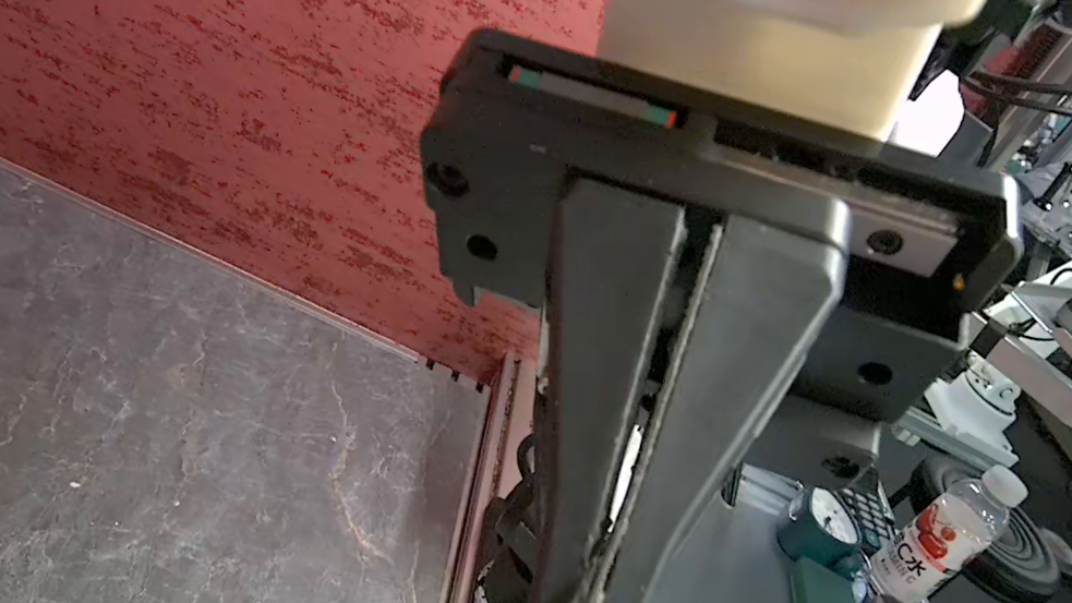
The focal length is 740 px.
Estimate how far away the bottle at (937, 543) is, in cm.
75.2
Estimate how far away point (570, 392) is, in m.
0.108
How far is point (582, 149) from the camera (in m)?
0.118
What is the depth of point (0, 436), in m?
0.508
